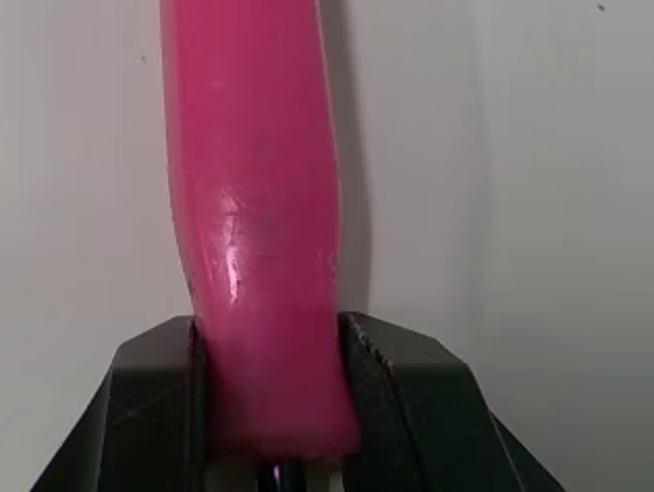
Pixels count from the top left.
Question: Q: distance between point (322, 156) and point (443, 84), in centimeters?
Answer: 3.4 centimeters

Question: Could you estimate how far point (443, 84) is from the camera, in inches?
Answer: 4.8 inches

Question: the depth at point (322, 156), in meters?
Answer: 0.095 meters

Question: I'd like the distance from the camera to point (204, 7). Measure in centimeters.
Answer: 9.9 centimeters

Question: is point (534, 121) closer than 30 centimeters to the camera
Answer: yes

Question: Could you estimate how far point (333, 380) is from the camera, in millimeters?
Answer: 88 millimeters

